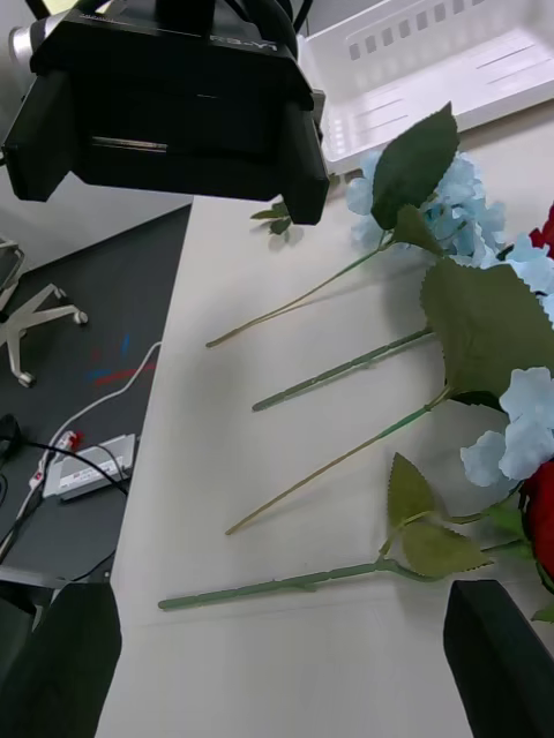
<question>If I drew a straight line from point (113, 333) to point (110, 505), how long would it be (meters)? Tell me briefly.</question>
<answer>About 0.91 m, straight-line.</answer>
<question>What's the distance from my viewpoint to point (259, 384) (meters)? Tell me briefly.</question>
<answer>0.43 m from the camera.</answer>
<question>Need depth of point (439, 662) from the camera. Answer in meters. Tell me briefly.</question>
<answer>Estimated at 0.24 m.</answer>
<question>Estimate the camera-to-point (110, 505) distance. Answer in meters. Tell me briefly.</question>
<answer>Estimated at 1.39 m.</answer>
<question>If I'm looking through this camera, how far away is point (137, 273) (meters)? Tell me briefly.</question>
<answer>Looks like 2.35 m.</answer>
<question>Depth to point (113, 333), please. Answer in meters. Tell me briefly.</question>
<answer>Point (113, 333) sits about 2.06 m away.</answer>
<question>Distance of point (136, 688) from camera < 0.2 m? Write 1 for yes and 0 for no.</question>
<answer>0</answer>
